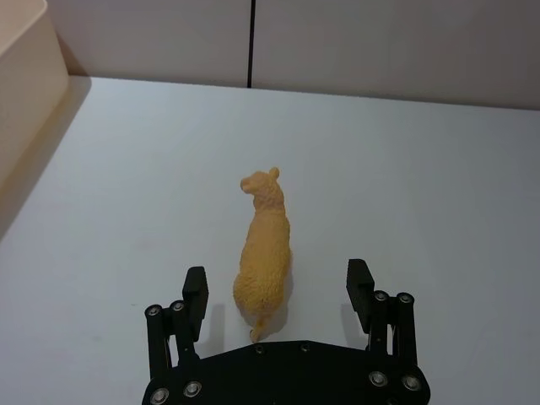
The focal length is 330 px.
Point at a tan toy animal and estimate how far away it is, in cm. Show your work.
Position in the image: (266, 245)
Endpoints: (241, 253), (291, 256)
Size in pixels = sqrt((291 - 241)^2 + (256 - 253)^2) = 50 px
Physical size: about 2.7 cm
Distance from the camera = focal length * physical size / size in pixels = 330 * 2.7 / 50 = 17.8 cm
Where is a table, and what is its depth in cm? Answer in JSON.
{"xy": [422, 169], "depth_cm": 31.2}
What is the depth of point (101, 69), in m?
0.361
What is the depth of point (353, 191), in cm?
28.7
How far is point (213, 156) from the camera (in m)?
0.303
